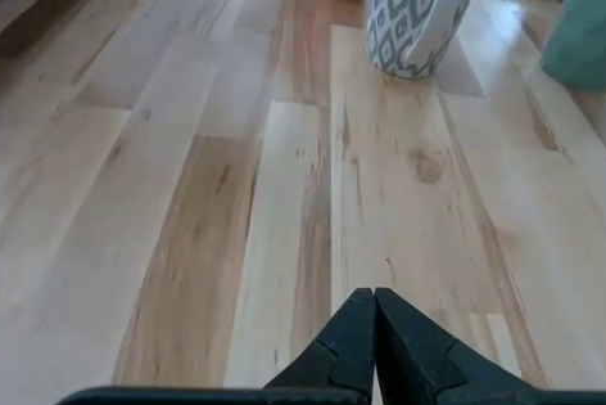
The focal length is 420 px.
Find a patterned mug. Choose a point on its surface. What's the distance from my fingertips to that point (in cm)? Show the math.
Where the fingertips would meet: at (377, 308), depth ≈ 11.0 cm
Patterned mug: at (411, 26), depth ≈ 30.9 cm
Ahead = object depth − fingertip depth = 30.9 − 11.0 = 19.9 cm
Right of the fingertips ≈ 4.4 cm
Down from the fingertips ≈ -17.5 cm
Distance = √(ahead² + right² + down²) = √(19.9² + 4.4² + (-17.5)²) = 26.9 cm
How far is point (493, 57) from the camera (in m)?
0.407
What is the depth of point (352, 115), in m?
0.305
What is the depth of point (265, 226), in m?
0.224
